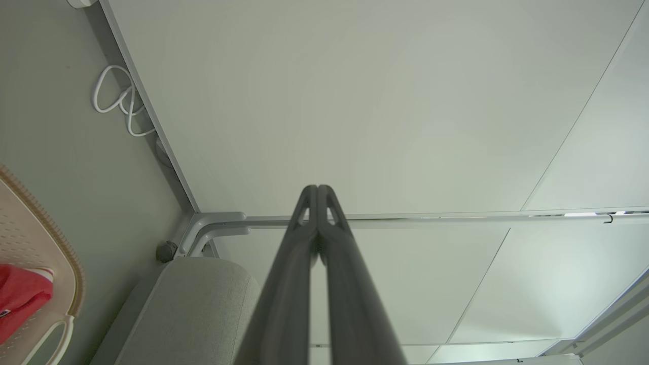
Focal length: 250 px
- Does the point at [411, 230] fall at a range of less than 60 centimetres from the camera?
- Nope
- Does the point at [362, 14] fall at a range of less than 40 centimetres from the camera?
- Nope
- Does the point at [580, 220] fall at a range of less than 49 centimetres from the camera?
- Nope
